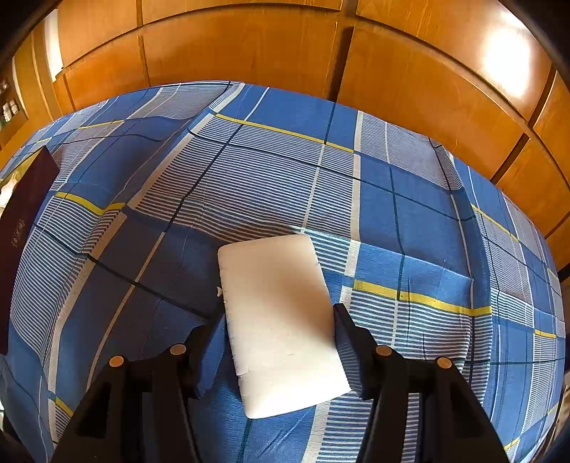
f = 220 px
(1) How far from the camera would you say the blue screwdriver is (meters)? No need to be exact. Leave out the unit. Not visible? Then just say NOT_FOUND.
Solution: NOT_FOUND
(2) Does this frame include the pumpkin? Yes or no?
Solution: No.
(3) Where in the image do you see a white foam block, and how far from the camera (in meters)? Not visible? Then just say NOT_FOUND.
Solution: (x=281, y=320), 0.10 metres
